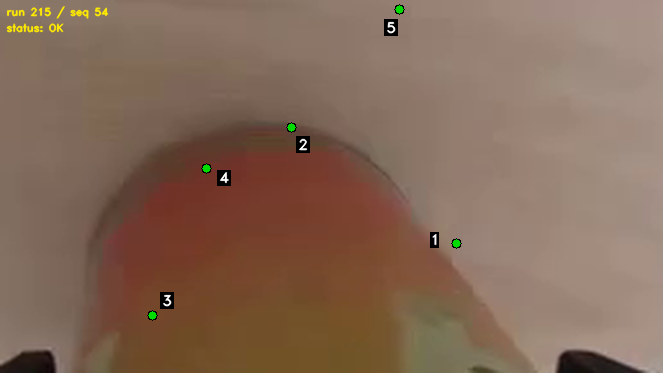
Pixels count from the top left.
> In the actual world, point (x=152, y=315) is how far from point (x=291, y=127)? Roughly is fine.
Approx. 71 millimetres.
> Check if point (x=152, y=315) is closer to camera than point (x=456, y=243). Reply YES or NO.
YES.
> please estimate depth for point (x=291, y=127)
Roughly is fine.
Approx. 163 millimetres.
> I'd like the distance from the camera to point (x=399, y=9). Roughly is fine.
Approx. 163 millimetres.
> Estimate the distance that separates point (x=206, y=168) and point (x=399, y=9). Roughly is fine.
Approx. 49 millimetres.
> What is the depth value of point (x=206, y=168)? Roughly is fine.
Approx. 148 millimetres.
